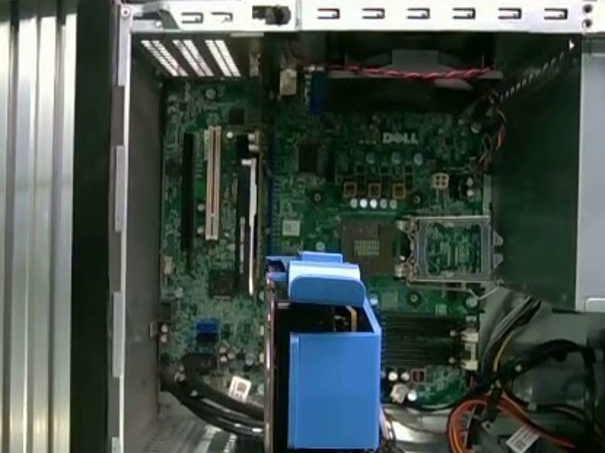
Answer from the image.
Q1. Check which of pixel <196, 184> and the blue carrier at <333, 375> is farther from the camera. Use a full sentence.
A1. Measured from the camera, the farther of pixel <196, 184> and the blue carrier at <333, 375> is pixel <196, 184>.

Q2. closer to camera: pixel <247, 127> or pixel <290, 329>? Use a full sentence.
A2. Pixel <247, 127> and pixel <290, 329> differ in depth, and the closer of them is pixel <290, 329>.

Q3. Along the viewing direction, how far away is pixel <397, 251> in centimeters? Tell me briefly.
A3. Pixel <397, 251> is at a depth of 43.9 cm.

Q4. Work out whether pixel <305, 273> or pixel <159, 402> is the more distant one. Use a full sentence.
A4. Of pixel <305, 273> and pixel <159, 402>, the more distant from the viewpoint is pixel <159, 402>.

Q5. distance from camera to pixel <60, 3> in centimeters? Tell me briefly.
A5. The distance between the lens and pixel <60, 3> is 46.5 cm.

